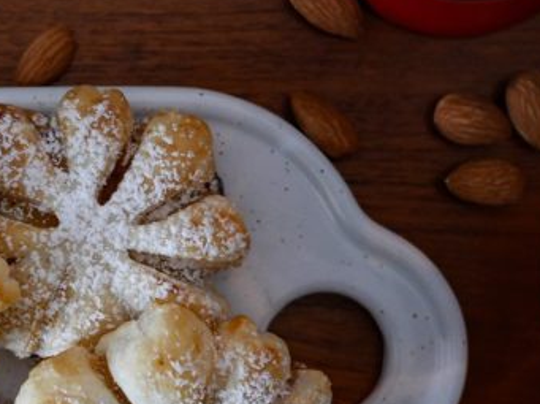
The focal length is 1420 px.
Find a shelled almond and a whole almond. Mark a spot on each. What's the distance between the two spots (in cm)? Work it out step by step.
Shelled almond: at (471, 121), depth ≈ 39.4 cm
Whole almond: at (532, 108), depth ≈ 39.6 cm
Offset across the image ≈ 1.8 cm
Depth offset = 39.6 - 39.4 = 0.2 cm
Straight-line distance = √(offset across the image² + depth offset²) = √(1.8² + 0.2²) = 1.8 cm
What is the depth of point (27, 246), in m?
0.366
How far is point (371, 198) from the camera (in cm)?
40.0
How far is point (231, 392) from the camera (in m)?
0.358
